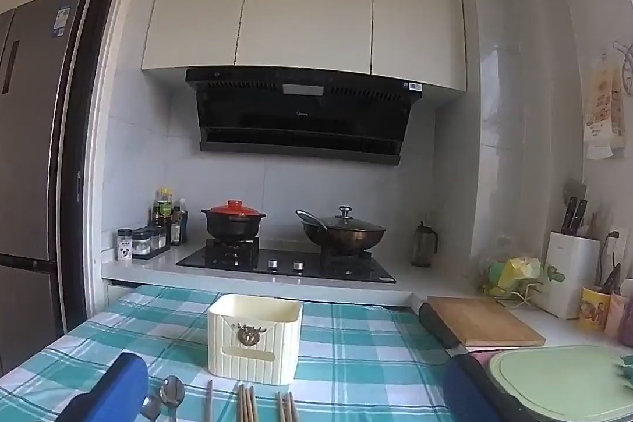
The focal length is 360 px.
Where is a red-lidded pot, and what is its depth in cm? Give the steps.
Pixel: (234, 220)
Opposite edges: (206, 221), (261, 218)
Apparent span = √((261 - 206)² + (221 - 218)²) = 55 px
Physical span ≈ 21.0 cm
Distance = focal length · physical span / apparent span = 360 · 21.0 / 55 = 137.5 cm
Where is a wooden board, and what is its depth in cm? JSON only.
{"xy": [480, 323], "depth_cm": 75.9}
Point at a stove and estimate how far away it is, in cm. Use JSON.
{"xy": [220, 254], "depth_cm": 134.7}
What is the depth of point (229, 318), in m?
0.606
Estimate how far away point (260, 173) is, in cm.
163.2
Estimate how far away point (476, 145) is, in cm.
112.8
